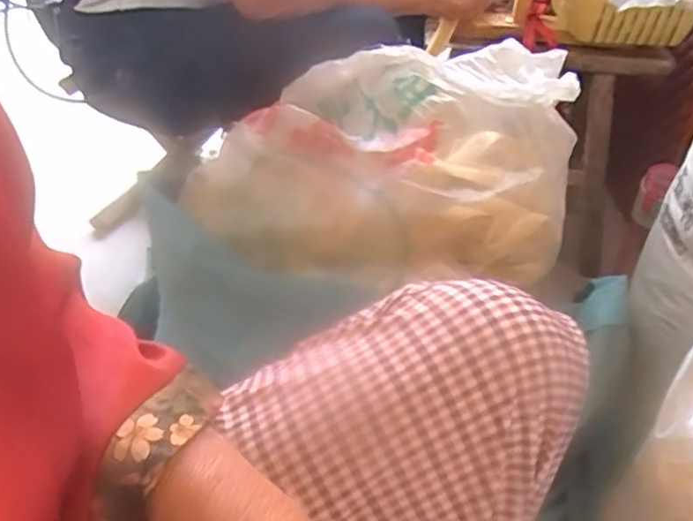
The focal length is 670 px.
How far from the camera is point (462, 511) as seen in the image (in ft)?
1.11

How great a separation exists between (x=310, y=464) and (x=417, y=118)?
453 mm

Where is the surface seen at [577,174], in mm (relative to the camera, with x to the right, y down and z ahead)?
(354, -132, 1030)

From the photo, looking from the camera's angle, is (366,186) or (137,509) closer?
(137,509)

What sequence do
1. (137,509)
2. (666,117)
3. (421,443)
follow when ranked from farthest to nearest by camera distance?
1. (666,117)
2. (421,443)
3. (137,509)

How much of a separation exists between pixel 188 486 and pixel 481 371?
0.495ft

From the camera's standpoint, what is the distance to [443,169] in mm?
722

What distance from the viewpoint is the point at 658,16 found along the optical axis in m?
0.88

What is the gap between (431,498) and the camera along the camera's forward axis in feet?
1.11

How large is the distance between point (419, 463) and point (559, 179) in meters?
0.52

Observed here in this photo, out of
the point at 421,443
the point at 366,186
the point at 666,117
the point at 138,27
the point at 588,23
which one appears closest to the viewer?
the point at 421,443

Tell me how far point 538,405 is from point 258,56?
0.67 metres

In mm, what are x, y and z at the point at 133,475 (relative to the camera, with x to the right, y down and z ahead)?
(-85, 86, 270)

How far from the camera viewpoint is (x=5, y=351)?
0.750 feet

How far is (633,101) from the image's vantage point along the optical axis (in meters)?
1.17

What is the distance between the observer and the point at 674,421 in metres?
0.55

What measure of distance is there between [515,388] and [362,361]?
0.08 m

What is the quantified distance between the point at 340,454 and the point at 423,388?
5.3 centimetres

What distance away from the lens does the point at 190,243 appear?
739 mm

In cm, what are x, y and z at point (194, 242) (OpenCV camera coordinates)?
(-16.6, -2.0, 73.6)

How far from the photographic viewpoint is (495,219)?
69.6cm

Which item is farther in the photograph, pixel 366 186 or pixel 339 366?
pixel 366 186

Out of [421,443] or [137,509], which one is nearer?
[137,509]
